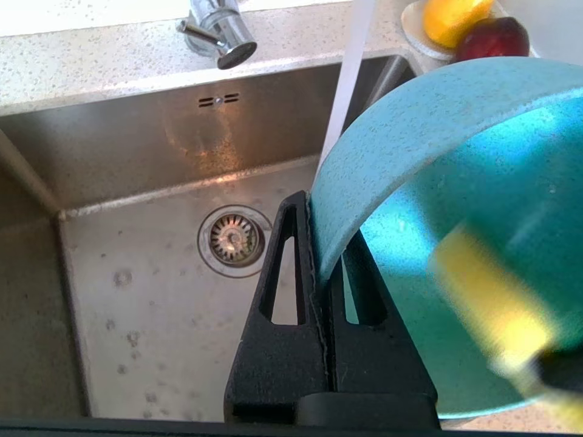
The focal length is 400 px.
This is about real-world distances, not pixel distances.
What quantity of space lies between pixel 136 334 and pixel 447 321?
43.7 cm

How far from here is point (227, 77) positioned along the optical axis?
437 mm

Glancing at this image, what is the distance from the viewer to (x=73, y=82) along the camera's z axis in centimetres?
38.3

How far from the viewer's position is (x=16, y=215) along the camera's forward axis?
395mm

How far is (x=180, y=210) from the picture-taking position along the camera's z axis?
57.9 centimetres

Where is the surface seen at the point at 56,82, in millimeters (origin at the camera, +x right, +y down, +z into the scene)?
(-232, -134, 378)

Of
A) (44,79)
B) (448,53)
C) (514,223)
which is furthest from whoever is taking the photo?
(448,53)

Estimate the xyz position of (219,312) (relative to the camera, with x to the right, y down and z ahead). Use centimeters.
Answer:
(-9.8, 13.0, 53.6)

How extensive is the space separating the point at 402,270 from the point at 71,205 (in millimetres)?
500

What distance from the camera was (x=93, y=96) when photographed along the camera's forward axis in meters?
0.39

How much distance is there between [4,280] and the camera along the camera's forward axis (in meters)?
0.34

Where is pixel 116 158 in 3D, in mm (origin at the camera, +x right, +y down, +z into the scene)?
(-216, -74, 481)

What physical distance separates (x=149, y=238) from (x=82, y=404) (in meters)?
0.22

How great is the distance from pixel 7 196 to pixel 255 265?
0.32 meters

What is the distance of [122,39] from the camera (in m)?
0.41

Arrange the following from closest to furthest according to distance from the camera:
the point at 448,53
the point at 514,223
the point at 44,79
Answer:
the point at 514,223 < the point at 44,79 < the point at 448,53

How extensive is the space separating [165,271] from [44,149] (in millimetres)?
216

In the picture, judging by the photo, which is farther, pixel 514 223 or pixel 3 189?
pixel 3 189

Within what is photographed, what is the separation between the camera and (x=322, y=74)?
0.48 meters

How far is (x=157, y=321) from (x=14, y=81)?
1.051 feet

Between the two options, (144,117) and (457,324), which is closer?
(457,324)

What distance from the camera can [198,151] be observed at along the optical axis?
53.2 cm

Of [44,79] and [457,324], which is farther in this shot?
[44,79]
